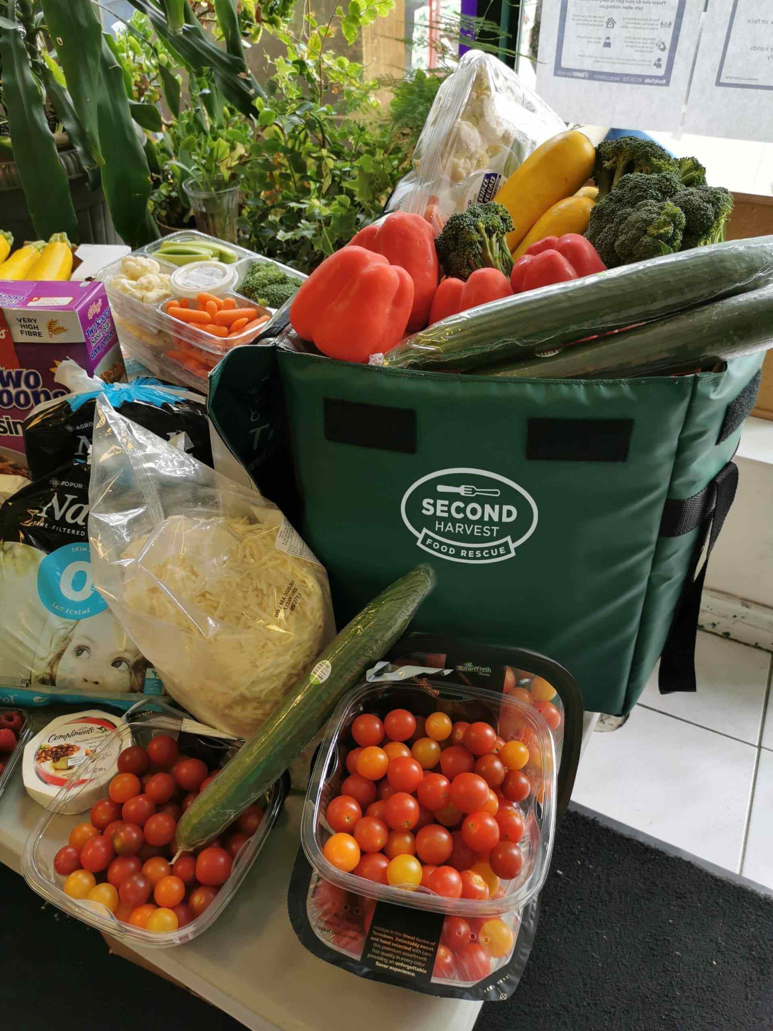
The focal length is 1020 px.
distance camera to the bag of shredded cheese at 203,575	0.795 metres
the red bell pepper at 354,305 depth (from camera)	0.772 metres
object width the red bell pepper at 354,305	0.098 metres
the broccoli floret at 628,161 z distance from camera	0.989 metres
